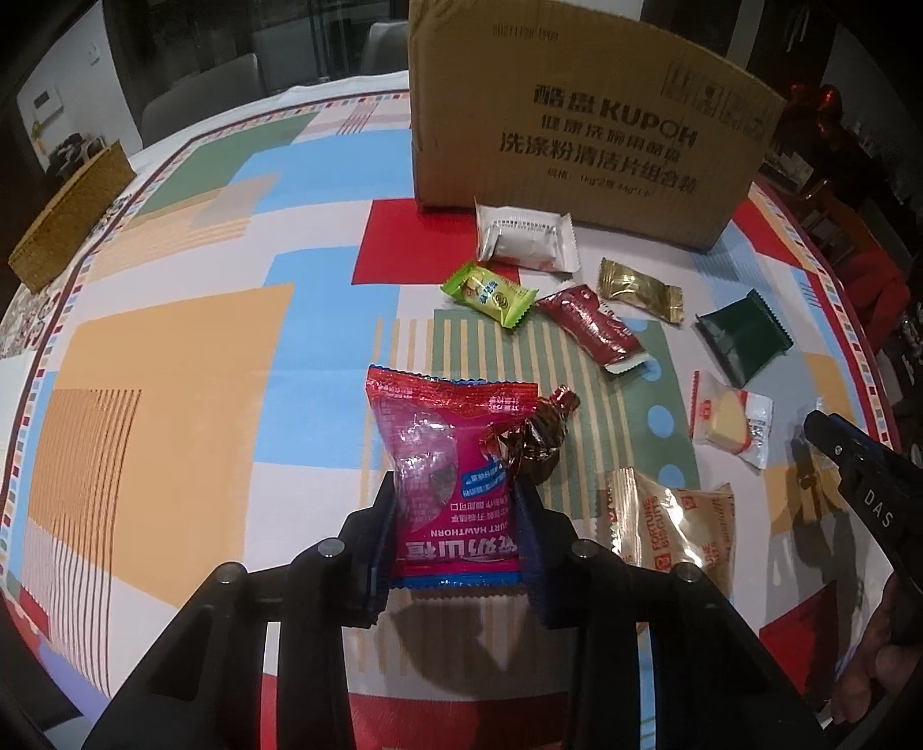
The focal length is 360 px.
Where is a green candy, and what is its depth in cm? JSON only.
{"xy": [491, 292], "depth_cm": 17.1}
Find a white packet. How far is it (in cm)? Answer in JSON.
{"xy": [525, 237], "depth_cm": 17.9}
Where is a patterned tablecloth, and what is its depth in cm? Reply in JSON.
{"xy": [173, 347], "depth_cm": 17.1}
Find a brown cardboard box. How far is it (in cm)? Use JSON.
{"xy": [583, 116], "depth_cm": 14.3}
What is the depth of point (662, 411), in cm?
16.0
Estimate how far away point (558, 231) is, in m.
0.185
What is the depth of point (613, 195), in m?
0.188
